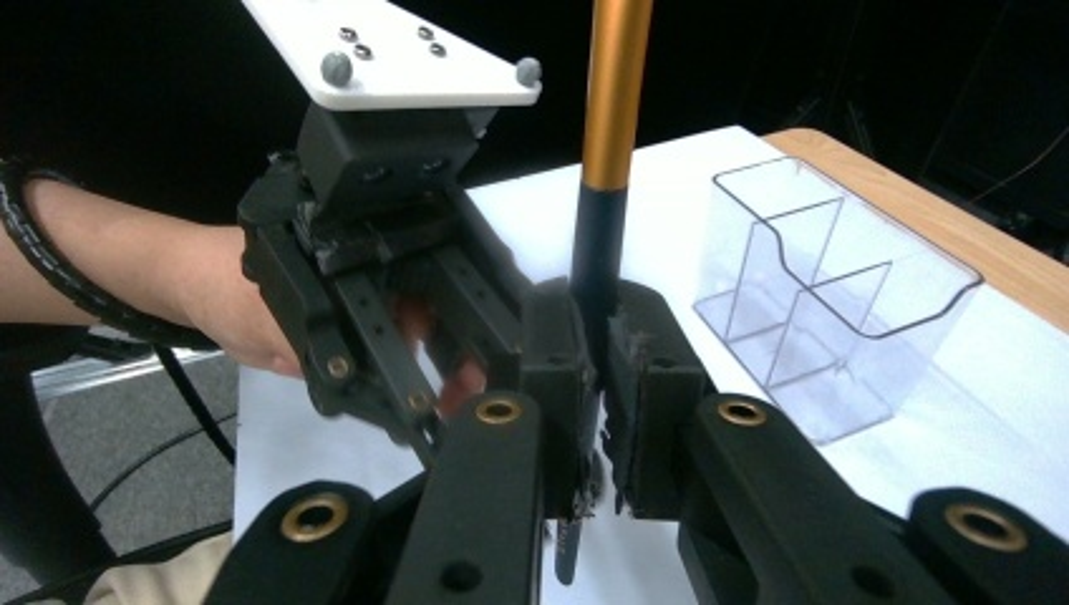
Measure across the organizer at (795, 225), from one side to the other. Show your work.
Real span ≈ 11.4 cm
Edges: (755, 376), (866, 202)
Span in the image = √((866 - 755)² + (376 - 202)²) = 206 px
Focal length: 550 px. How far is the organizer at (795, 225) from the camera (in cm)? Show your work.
Depth = focal length · real span / span in the image = 550 · 11.4 / 206 = 30.4 cm
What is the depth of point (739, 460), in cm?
6.0
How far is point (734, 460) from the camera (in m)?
0.060
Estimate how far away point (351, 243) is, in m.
0.169
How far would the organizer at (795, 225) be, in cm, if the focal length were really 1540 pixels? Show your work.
Depth = focal length · real span / span in the image = 1540 · 11.4 / 206 = 85.2 cm
